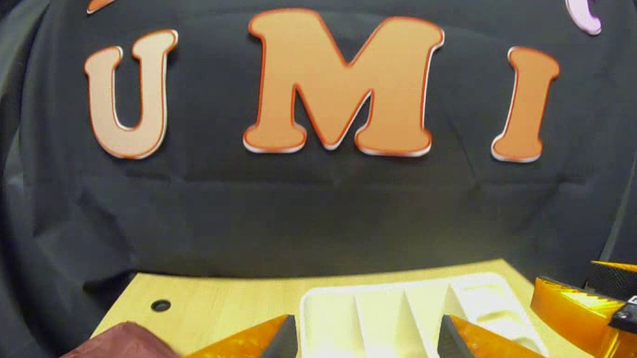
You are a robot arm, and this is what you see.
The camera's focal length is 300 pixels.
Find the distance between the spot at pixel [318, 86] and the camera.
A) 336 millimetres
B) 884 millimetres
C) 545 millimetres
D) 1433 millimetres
C) 545 millimetres
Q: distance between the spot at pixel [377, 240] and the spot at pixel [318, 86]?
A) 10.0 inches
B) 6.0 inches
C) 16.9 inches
C) 16.9 inches
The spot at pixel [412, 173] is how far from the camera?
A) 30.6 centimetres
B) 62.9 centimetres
B) 62.9 centimetres
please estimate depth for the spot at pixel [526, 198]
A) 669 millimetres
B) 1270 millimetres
A) 669 millimetres
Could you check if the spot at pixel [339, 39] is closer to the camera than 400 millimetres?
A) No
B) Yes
A) No
